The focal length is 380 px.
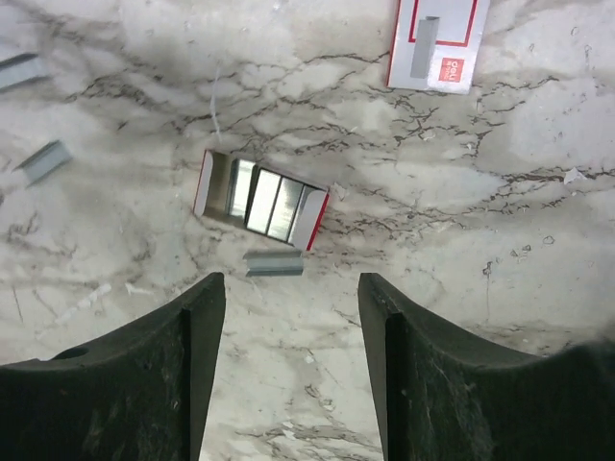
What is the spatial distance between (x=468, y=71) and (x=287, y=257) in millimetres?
139

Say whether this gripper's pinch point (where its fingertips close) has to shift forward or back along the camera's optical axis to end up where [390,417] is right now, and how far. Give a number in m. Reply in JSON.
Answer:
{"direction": "back", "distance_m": 0.050}

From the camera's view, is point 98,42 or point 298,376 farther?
point 298,376

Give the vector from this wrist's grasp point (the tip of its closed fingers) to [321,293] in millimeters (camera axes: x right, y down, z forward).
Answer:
(15, 21, 93)

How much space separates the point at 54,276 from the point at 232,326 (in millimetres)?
131

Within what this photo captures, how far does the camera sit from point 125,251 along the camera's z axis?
0.249 m

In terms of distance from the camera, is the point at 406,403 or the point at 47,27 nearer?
the point at 406,403

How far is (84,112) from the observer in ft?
0.709

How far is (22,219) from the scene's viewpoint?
0.249 m

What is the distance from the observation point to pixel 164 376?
0.083 meters

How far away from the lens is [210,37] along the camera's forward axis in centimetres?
19.3

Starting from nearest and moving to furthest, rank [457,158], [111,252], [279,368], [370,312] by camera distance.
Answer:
1. [370,312]
2. [457,158]
3. [111,252]
4. [279,368]

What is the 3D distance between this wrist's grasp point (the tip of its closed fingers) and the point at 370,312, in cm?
3.6

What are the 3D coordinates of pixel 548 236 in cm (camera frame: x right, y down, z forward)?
(13.4, 0.3, 21.0)

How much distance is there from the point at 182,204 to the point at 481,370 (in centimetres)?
21.1

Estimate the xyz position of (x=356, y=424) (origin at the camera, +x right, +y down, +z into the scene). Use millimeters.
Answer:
(36, 144, 282)

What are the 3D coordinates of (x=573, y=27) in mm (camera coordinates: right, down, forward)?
(122, -94, 172)

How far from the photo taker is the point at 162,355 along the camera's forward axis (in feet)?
0.272

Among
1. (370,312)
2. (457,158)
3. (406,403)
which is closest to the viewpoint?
(406,403)

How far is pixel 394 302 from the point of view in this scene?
0.354ft

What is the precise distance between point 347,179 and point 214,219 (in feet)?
0.263

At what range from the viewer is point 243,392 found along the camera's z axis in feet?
0.932

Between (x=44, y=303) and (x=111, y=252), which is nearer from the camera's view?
(x=111, y=252)

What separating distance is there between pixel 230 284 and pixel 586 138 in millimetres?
217

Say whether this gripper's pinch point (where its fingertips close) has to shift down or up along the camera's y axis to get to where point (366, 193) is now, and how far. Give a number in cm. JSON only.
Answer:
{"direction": "up", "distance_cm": 4.0}

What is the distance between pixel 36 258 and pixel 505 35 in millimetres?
315

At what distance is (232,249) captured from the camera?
0.782 feet
